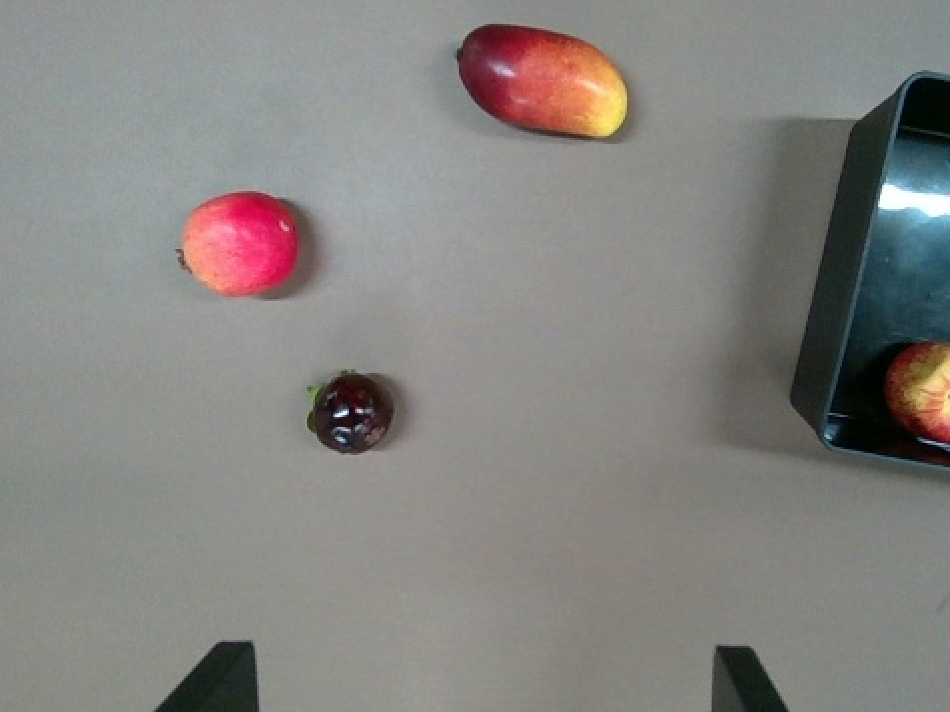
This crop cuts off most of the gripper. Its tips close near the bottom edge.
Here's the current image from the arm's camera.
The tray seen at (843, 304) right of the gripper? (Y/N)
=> Y.
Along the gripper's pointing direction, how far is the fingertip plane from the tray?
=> 360 mm more.
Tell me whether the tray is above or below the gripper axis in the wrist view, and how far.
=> Offset is 91 mm up.
